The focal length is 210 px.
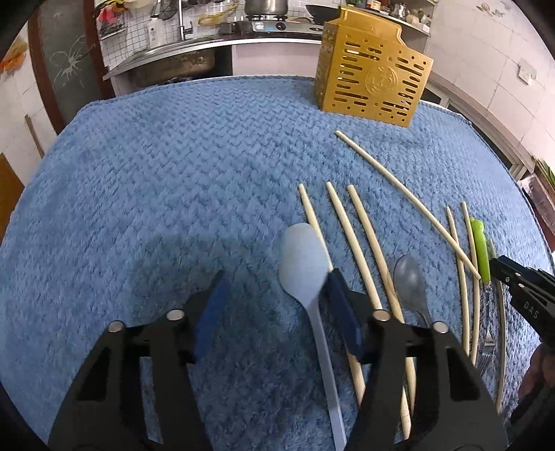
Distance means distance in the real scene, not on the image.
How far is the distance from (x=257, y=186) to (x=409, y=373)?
0.186m

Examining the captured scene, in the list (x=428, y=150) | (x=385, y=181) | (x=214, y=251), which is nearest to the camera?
(x=214, y=251)

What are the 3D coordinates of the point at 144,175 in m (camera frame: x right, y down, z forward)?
(-0.130, -0.045, 0.178)

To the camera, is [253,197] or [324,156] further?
[324,156]

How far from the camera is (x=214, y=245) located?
14.4cm

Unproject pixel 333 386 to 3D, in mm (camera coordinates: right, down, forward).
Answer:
(33, 97, 95)

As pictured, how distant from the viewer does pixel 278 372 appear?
0.100 meters

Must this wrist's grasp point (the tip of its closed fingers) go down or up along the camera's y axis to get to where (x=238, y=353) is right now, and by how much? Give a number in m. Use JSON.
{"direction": "down", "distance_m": 0.041}

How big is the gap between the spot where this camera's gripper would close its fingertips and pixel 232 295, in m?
0.030

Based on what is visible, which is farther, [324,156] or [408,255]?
[324,156]

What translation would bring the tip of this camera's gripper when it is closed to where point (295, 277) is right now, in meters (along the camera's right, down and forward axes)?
(0.012, 0.000, 0.000)

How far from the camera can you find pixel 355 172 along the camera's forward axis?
0.192m

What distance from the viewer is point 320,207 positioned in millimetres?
167

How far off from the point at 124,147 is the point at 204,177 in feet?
0.452

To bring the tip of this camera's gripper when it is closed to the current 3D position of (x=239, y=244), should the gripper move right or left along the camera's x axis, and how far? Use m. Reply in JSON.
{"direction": "left", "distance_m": 0.025}

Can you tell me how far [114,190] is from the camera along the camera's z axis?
0.544 ft

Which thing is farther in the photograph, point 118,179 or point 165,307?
point 118,179

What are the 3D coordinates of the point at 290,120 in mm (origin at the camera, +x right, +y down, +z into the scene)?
(16, -124, 243)

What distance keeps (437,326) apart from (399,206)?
0.137 m

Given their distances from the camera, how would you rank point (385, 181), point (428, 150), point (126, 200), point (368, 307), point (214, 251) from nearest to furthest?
point (368, 307), point (214, 251), point (126, 200), point (385, 181), point (428, 150)

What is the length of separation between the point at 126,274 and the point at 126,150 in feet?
0.538

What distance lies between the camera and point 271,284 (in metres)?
0.131

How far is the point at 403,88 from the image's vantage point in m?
0.222

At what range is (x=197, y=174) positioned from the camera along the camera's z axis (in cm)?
18.3

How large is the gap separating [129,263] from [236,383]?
111mm

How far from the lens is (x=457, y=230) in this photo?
0.165m

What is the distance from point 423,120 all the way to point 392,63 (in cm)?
17.7
